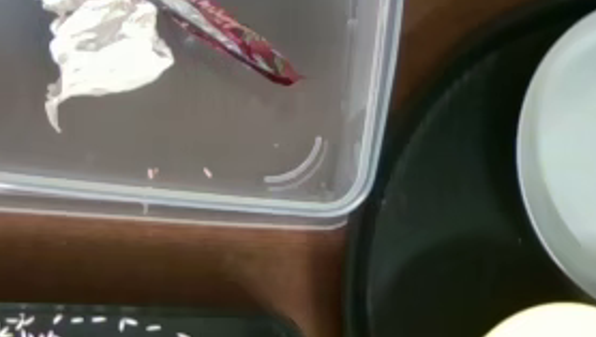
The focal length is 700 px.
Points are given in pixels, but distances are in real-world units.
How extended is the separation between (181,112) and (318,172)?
0.266 ft

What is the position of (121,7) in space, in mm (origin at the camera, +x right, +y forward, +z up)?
(-87, 362, 80)

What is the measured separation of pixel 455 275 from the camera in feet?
1.25

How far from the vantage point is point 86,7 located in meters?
0.36

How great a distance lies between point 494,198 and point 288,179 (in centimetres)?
11.6

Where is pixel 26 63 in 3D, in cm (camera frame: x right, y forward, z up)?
(-14.3, 39.2, 5.6)

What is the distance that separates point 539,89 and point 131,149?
0.23 m

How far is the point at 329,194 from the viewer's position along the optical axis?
383mm

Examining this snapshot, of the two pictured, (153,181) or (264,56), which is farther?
(153,181)

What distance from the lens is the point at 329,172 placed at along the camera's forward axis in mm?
384

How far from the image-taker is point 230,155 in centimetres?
38.5

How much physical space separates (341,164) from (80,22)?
0.491 ft

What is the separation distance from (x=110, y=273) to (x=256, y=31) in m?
0.15

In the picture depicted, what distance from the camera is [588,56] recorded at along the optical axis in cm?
38.9

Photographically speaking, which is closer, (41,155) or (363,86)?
(363,86)

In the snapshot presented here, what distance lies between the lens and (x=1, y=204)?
0.38 metres

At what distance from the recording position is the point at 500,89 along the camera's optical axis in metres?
0.39

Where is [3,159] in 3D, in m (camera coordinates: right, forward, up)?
(-0.154, 0.386, 0.004)

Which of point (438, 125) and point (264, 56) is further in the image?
point (438, 125)

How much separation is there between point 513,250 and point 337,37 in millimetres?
156

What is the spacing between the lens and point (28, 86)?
39.0cm
